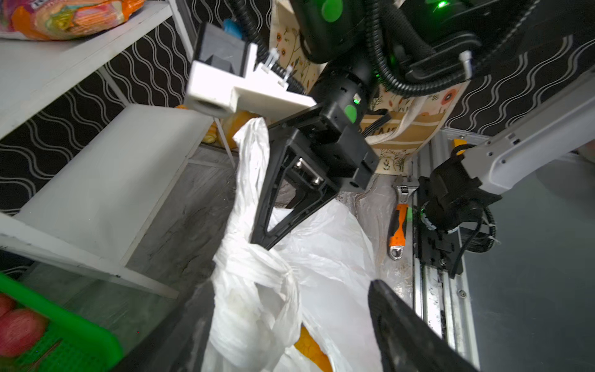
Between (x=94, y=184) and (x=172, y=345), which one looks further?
(x=94, y=184)

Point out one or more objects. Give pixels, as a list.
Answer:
- white bag (321, 251)

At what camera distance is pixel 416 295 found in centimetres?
36.8

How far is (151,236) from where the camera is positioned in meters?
0.45

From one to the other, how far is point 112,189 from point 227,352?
0.32 meters

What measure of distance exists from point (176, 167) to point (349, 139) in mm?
302

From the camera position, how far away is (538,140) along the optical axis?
260 mm

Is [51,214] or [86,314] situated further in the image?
[86,314]

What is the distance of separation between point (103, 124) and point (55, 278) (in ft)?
1.06

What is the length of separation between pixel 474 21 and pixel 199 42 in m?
0.18

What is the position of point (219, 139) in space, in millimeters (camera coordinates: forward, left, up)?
(570, 200, 88)

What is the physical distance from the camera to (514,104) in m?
0.51

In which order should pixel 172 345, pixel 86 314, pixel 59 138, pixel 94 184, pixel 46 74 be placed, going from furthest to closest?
pixel 59 138, pixel 86 314, pixel 94 184, pixel 46 74, pixel 172 345

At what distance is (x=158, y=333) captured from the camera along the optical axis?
2.63 inches

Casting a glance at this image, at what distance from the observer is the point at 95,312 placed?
14.42 inches

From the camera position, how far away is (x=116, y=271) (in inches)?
9.83

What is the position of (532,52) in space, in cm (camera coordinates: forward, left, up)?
(42.8, -49.6, 23.3)

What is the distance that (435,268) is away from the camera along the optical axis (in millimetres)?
390
